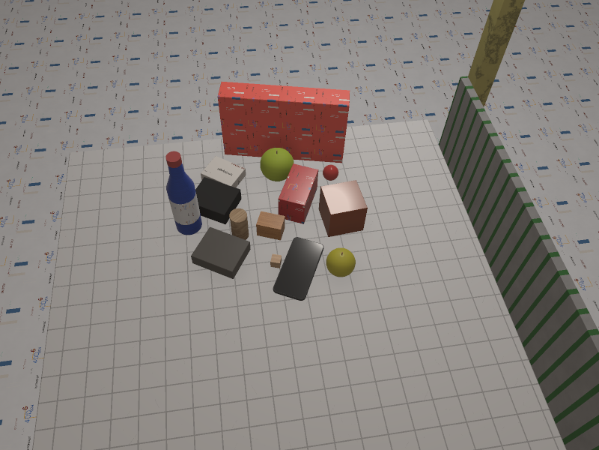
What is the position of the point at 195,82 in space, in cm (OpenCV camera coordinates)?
(-48.3, -66.1, 255.2)

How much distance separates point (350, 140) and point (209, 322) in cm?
62.7

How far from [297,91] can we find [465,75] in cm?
161.7

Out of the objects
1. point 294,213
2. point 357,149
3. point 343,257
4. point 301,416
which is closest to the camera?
point 301,416

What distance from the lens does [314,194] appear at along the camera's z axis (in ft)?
4.379

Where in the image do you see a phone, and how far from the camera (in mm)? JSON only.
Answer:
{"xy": [298, 268], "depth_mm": 1213}

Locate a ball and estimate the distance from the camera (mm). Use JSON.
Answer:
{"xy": [330, 172], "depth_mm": 1347}

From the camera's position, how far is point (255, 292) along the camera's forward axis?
3.885 feet

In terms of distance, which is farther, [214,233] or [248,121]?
[248,121]

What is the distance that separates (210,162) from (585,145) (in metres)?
1.774

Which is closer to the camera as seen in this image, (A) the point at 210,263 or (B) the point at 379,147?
(A) the point at 210,263

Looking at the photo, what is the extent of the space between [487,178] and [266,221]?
0.551m

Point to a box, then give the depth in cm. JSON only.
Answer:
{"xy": [224, 172], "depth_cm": 135.1}

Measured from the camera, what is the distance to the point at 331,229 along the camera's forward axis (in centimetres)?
125.0

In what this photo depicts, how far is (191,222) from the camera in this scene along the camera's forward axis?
4.052 feet

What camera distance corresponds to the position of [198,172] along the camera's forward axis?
1.383 meters

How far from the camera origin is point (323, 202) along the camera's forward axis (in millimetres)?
1251

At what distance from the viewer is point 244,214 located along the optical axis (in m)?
1.215

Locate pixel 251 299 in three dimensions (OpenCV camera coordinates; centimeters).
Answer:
(-10.3, 16.0, 117.4)

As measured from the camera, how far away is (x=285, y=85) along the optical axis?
8.390 ft
